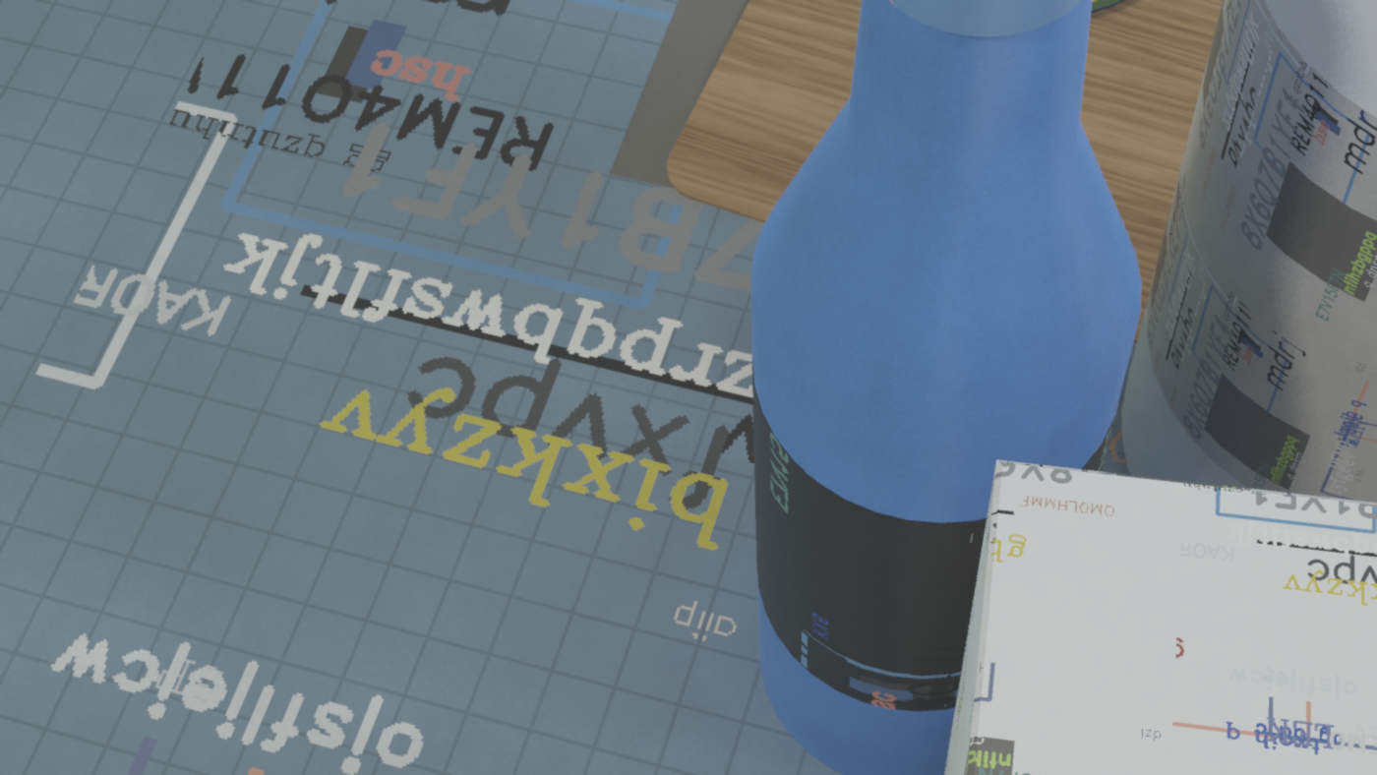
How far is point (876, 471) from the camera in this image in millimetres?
342

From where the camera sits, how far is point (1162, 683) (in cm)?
28.0

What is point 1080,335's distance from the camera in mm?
327

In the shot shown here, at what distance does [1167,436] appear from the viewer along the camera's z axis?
1.486 ft

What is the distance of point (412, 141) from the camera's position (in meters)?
0.539

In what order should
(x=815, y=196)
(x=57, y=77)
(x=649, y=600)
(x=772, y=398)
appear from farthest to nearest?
(x=57, y=77), (x=649, y=600), (x=772, y=398), (x=815, y=196)

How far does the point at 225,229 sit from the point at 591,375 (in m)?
0.096

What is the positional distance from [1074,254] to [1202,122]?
0.291ft

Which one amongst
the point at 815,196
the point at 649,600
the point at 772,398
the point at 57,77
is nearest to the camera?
the point at 815,196

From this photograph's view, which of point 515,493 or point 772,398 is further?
point 515,493

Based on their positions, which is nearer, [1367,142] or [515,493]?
[1367,142]

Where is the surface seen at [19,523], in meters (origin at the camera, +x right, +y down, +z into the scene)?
(-0.145, 0.030, 0.489)

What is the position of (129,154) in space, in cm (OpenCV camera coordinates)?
(-13.4, -5.6, 54.0)

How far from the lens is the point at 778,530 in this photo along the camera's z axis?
38.7 cm

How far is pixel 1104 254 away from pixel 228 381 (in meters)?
0.244

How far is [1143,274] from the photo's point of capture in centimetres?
51.0

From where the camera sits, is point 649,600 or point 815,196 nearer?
point 815,196

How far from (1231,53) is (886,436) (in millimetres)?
94

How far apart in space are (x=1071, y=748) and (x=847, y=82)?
0.953ft

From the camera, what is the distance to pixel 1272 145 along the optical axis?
0.364 meters

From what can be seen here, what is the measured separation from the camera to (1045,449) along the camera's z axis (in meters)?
0.339

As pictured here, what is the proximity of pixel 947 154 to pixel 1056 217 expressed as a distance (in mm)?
24

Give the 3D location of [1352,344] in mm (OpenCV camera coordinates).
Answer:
(113, -7, 382)
